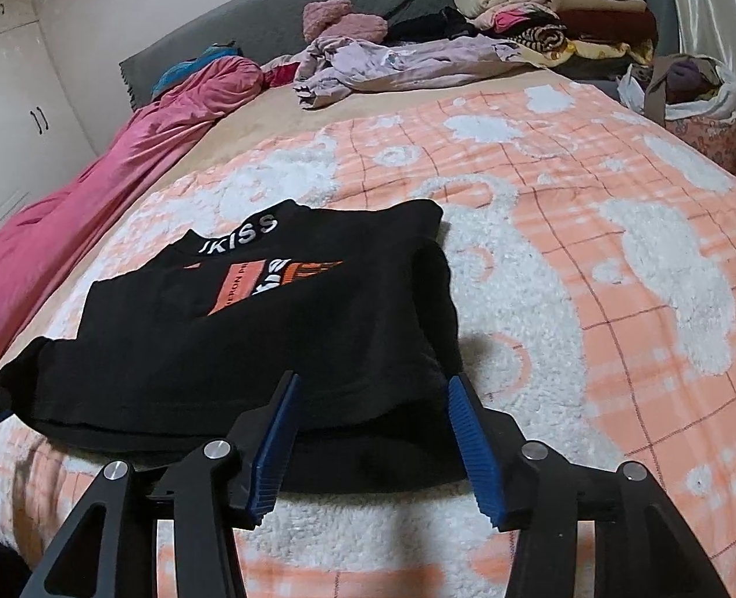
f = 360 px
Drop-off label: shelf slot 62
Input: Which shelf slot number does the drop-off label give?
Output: Slot 62.
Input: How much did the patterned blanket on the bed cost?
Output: I can't tell what the blanket cost from a photo.
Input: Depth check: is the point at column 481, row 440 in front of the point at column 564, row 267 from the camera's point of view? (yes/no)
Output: Yes
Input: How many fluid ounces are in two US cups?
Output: 16 fluid ounces.
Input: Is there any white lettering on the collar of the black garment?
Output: Yes, there is white lettering on its collar.
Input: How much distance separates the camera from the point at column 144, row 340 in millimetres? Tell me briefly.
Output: Close to 255 mm.
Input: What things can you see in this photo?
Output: I can see a partly folded black garment, a bed with a peach and white blanket, a long pink cloth, a pile of clothes and fabrics, a pale cabinet, and two black gripper jaws with blue pads.
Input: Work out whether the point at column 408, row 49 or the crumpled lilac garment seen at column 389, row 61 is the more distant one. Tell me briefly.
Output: The point at column 408, row 49 is farther.
